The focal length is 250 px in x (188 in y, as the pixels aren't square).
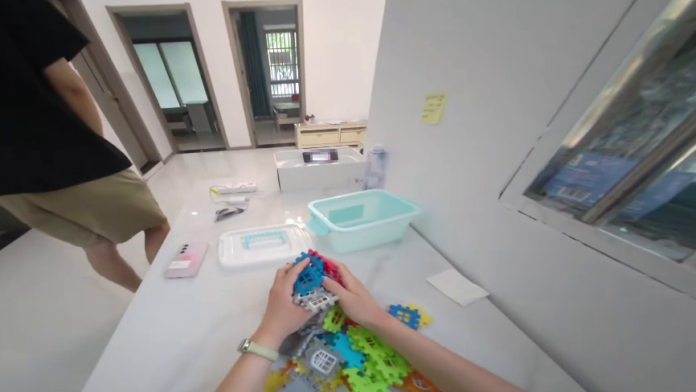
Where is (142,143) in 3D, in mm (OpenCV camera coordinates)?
(-2708, -943, 3024)

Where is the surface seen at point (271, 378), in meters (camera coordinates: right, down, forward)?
(-0.106, 0.351, 0.297)

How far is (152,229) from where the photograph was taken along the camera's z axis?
97.7 cm

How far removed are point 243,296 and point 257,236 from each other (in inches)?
9.33

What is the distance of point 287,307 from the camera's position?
0.332 meters

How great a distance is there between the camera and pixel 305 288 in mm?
357

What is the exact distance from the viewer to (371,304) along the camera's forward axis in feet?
1.135

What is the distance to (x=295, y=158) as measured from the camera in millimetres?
1078

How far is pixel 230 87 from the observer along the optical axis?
3.482 m

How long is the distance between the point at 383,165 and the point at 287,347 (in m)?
0.741

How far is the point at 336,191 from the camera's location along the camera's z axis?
3.602 feet

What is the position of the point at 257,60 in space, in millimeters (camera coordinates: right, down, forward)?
(-2093, -3960, 6056)

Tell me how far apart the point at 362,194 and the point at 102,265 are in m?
1.188

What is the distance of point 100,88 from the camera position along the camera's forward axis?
2.336 m

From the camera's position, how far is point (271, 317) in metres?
0.323

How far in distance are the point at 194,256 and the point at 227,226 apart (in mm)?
171
